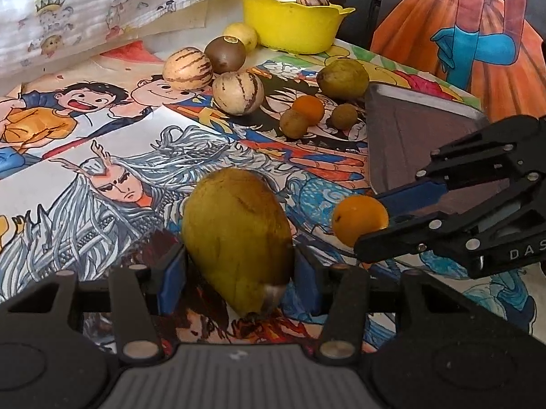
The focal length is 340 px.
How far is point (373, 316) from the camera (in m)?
0.159
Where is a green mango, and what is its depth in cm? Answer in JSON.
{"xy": [343, 78], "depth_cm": 38.2}
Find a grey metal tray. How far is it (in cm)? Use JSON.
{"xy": [413, 138], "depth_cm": 34.0}
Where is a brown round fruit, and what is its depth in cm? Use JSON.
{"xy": [225, 53], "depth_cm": 40.4}
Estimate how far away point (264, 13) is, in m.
0.504
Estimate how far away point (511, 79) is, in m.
0.667
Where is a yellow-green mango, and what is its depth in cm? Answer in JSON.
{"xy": [239, 237], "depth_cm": 13.8}
